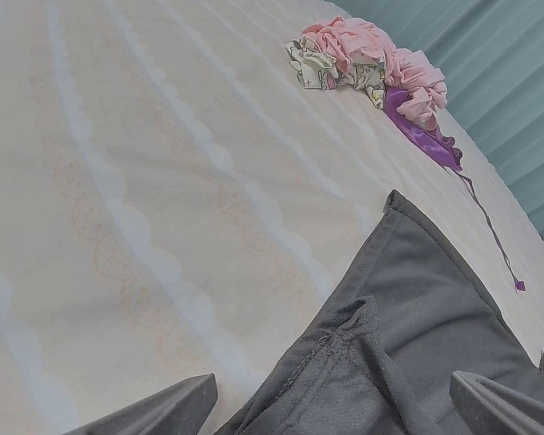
How far into the scene is the spot at [191, 247], counting from the camera?
Answer: Depth: 142 mm.
Can you tell how far the spot at [531, 61] is from the camera?
Answer: About 773 mm.
Estimate depth: the spot at [116, 273].
Answer: Estimated at 118 mm.
which is nearer, the spot at [150, 139] or the spot at [541, 171]
Answer: the spot at [150, 139]
How much distance separates the camera from the spot at [160, 300]?
Answer: Its depth is about 120 mm.
Give the depth of the spot at [366, 293] relative to the camera.
Answer: The camera is 166 mm from the spot at [366, 293].
